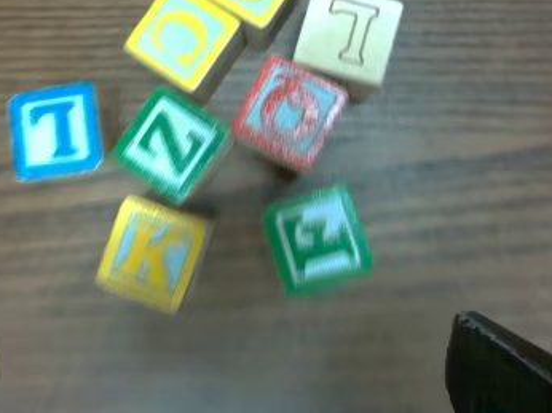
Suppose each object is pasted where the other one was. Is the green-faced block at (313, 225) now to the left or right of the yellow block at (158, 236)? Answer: Left.
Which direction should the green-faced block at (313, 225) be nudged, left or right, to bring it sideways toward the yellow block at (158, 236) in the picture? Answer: Left.
